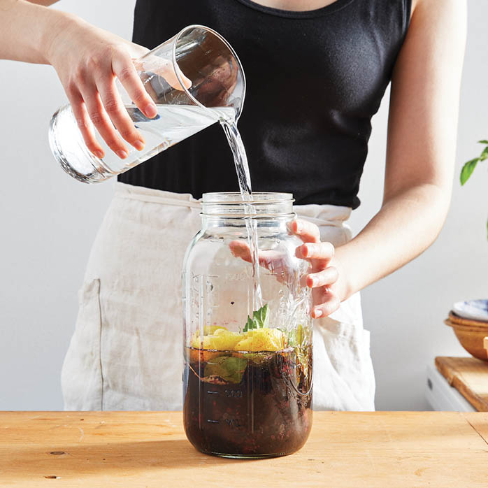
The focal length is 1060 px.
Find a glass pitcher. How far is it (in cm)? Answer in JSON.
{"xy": [242, 342], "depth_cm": 88.3}
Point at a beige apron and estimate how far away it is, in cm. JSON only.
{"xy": [152, 312], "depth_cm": 123.2}
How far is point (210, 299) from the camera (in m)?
0.937
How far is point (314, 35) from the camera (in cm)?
120.4
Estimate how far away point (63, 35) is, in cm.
91.3
